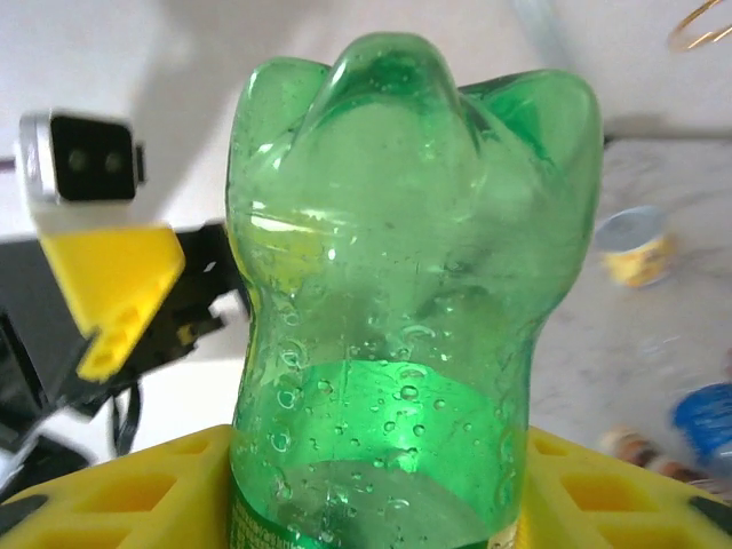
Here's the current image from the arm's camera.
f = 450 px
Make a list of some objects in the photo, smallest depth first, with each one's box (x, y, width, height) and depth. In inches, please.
- yellow tin can: [595, 206, 80, 82], 19.8 in
- gold metal ring: [669, 0, 63, 51], 22.7 in

